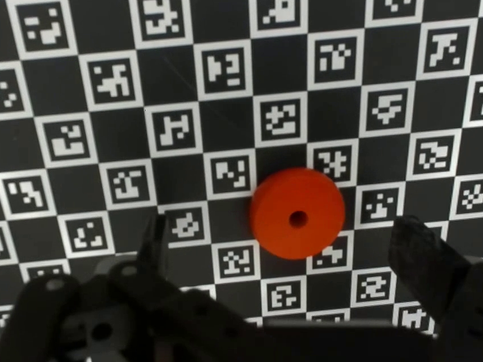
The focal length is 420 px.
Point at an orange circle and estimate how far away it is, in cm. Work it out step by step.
Pixel: (285, 209)
Opposite edges: (249, 213), (345, 213)
Apparent size = 345 - 249 = 96 px
True size ≈ 3.7 cm
Depth = focal length × true size / apparent size = 420 × 3.7 / 96 = 16.2 cm
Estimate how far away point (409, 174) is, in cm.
16.5
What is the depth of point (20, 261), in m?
0.171
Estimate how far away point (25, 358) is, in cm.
8.3
